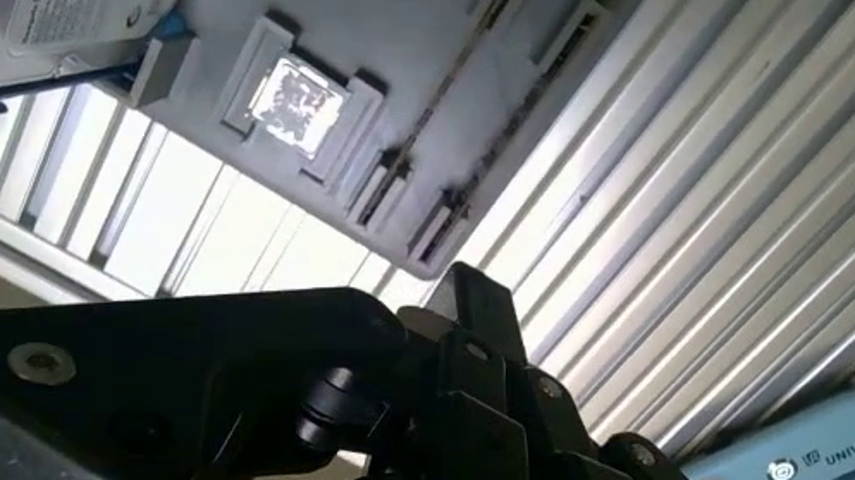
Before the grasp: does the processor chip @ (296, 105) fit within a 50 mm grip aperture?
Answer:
yes
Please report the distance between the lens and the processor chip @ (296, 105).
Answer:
315 mm
